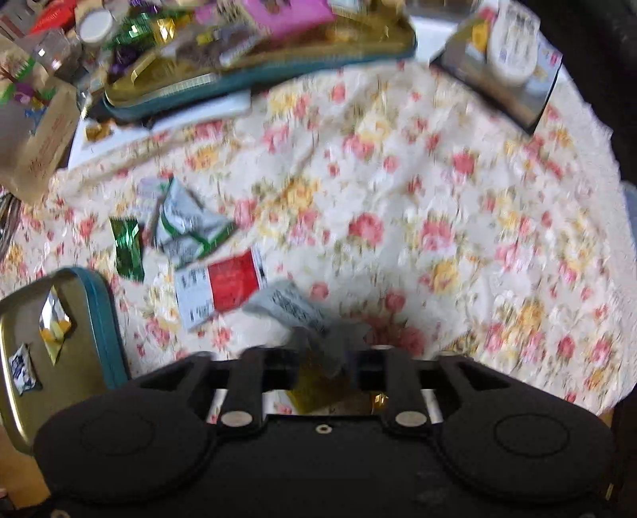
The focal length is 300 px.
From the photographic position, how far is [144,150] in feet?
0.726

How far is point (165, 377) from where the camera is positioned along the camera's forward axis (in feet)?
0.234

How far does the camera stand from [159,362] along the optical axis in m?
0.214

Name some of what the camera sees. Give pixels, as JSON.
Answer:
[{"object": "grey sesame-crisp packet", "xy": [290, 306]}]

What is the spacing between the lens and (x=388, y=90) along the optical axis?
0.737ft

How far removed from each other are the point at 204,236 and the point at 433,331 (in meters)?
0.187

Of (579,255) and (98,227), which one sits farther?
(98,227)

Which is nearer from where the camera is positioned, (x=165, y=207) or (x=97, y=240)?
(x=165, y=207)

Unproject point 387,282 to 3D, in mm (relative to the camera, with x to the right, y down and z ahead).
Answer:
(45, 15, 214)

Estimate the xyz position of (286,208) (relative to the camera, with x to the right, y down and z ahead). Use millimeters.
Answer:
(-31, -41, 226)

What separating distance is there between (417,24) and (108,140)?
36.9cm

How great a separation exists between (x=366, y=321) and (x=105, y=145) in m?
0.307

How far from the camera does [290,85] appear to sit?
22.0 centimetres

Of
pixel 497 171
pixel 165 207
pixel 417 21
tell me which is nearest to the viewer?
pixel 165 207

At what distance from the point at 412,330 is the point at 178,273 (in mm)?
190

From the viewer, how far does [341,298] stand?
214 millimetres

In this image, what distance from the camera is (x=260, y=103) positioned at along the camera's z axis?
0.225 metres

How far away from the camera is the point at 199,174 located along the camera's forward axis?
0.234 metres
